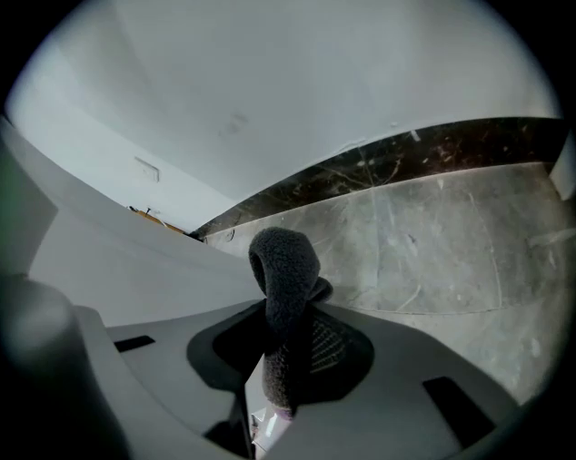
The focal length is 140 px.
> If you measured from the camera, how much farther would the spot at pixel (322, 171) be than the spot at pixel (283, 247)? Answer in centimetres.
Approx. 12.5 centimetres.
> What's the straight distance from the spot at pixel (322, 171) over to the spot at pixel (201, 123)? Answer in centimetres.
Approx. 21.4 centimetres.
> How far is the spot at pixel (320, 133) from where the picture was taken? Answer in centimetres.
Approx. 15.6 centimetres.
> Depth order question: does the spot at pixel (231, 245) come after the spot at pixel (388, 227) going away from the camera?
Yes.
